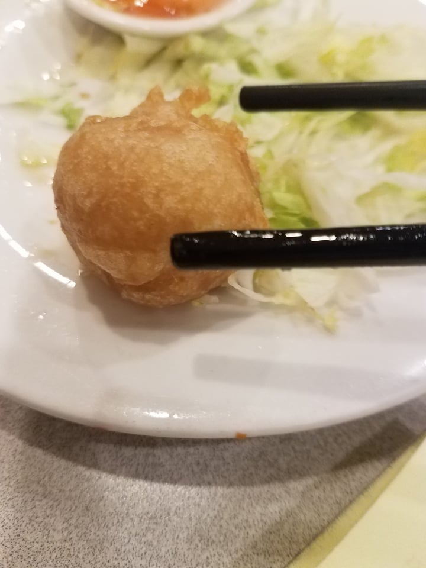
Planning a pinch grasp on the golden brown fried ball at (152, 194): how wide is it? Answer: approximately 4.5 centimeters
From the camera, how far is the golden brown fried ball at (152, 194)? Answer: approximately 16.6 centimeters
